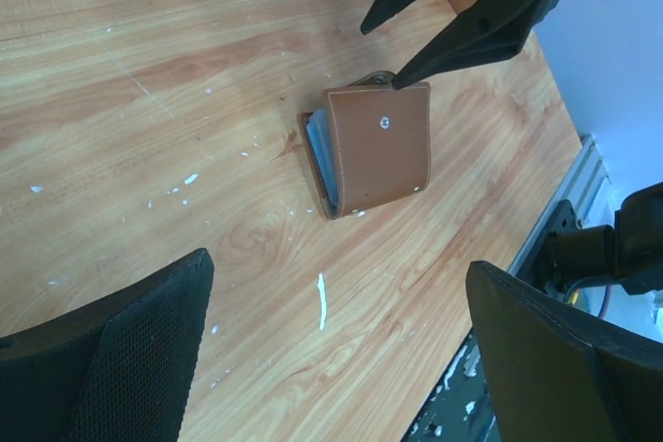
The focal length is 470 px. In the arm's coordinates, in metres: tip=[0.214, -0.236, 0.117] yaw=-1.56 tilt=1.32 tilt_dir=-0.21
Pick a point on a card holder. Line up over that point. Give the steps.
Card holder: pixel (366, 138)
Where the gripper would land: (191, 304)
Gap right in the image ≈ 0.091 m
Gap up in the image ≈ 0.116 m
Image right, in the arm's axes = (cos(yaw), sin(yaw)) = (cos(-1.56), sin(-1.56)) = (0.011, -1.000)
Image up, in the arm's axes = (-sin(yaw), cos(yaw)) = (1.000, 0.011)
Move = gap right × image right + gap up × image up = 0.091 × (0.011, -1.000) + 0.116 × (1.000, 0.011) = (0.117, -0.090) m
Goal = tip + move = (0.214, -0.236) + (0.117, -0.090) = (0.331, -0.326) m
Length of the move = √(0.117² + (-0.090)²) = 0.148 m
Lined up to begin with (within 0.02 m)? 0.148 ≥ 0.02, so no
